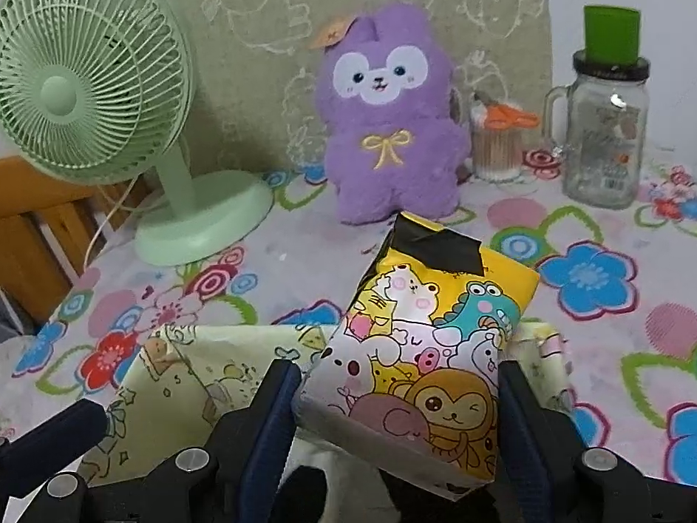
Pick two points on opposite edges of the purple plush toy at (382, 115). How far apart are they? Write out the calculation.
True size ≈ 11.7 cm
Edges: (326, 124), (448, 105)
Size in the image = sqrt((448 - 326)^2 + (124 - 105)^2) = 123 px
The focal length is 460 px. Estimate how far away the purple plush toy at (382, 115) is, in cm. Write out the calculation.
Distance = focal length * true size / size in the image = 460 * 11.7 / 123 = 43.8 cm
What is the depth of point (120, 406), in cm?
17.2
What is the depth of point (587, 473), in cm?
6.9
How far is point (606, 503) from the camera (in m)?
0.061
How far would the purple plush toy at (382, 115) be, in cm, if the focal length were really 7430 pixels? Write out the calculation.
Distance = focal length * true size / size in the image = 7430 * 11.7 / 123 = 706.8 cm
